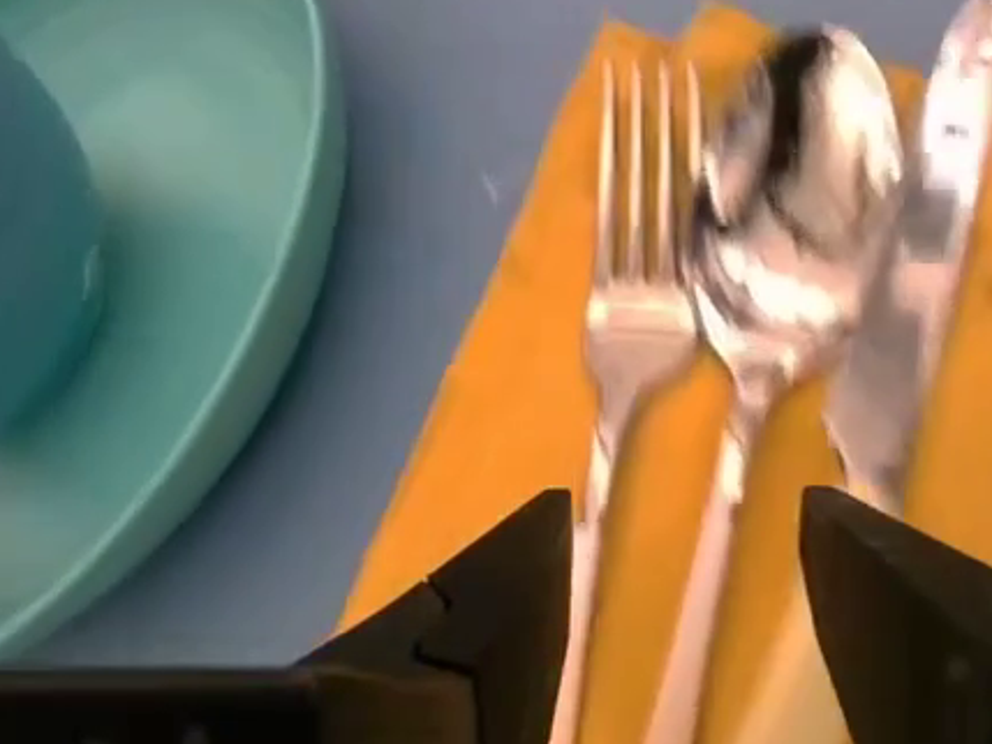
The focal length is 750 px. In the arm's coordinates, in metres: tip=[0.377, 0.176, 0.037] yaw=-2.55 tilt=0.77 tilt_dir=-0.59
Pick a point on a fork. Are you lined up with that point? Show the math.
Fork: pixel (632, 243)
Where the gripper would land if lowered straight down: (725, 539)
Error right in the image ≈ -0.016 m
Error up in the image ≈ 0.062 m
Image right, in the arm's axes = (cos(yaw), sin(yaw)) = (cos(-2.55), sin(-2.55)) = (-0.830, -0.558)
Image up, in the arm's axes = (-sin(yaw), cos(yaw)) = (0.558, -0.830)
Move = error right × image right + error up × image up = -0.016 × (-0.830, -0.558) + 0.062 × (0.558, -0.830) = (0.048, -0.043) m
Target = tip + move = (0.377, 0.176) + (0.048, -0.043) = (0.425, 0.133) m
Length of the move = √(0.048² + (-0.043)²) = 0.064 m
Lined up (within 0.02 m)? 0.064 ≥ 0.02, so no
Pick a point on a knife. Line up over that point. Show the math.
Knife: pixel (944, 155)
Where the gripper would land if lowered straight down: (725, 539)
Error right in the image ≈ 0.046 m
Error up in the image ≈ 0.068 m
Image right, in the arm's axes = (cos(yaw), sin(yaw)) = (cos(-2.55), sin(-2.55)) = (-0.830, -0.558)
Image up, in the arm's axes = (-sin(yaw), cos(yaw)) = (0.558, -0.830)
Move = error right × image right + error up × image up = 0.046 × (-0.830, -0.558) + 0.068 × (0.558, -0.830) = (0.000, -0.082) m
Target = tip + move = (0.377, 0.176) + (0.000, -0.082) = (0.377, 0.094) m
Length of the move = √(0.000² + (-0.082)²) = 0.082 m
Lined up to begin with (within 0.02 m)? 0.082 ≥ 0.02, so no
